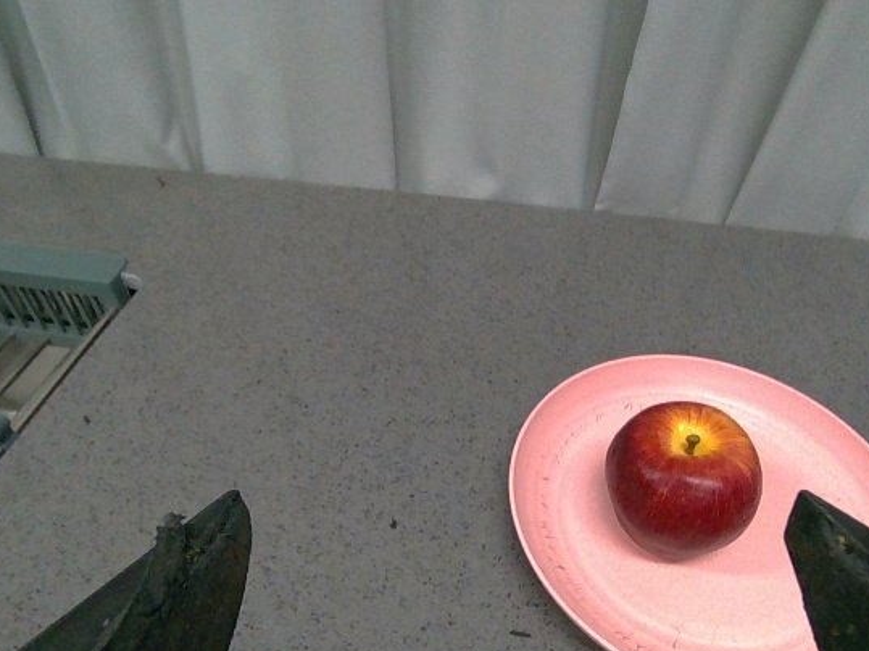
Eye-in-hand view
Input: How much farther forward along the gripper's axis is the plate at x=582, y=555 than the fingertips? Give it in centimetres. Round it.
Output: The approach-axis offset between the TCP and the plate at x=582, y=555 is 19 centimetres.
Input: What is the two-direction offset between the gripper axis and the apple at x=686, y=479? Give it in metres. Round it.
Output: To line the gripper up with the apple at x=686, y=479 in its own frame, it should move 0.10 metres to the right and 0.12 metres down.
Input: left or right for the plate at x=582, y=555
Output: Measured against the claw, the plate at x=582, y=555 lies right.
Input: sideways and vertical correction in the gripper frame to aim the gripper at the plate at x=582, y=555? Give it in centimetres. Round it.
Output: In the gripper frame, pointing the fingers straight at the plate at x=582, y=555 calls for a shift of 6 centimetres to the right and 19 centimetres down.
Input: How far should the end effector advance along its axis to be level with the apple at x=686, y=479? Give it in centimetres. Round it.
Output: Projected onto the approach axis, the distance from the fingertips to the apple at x=686, y=479 comes to 17 centimetres.
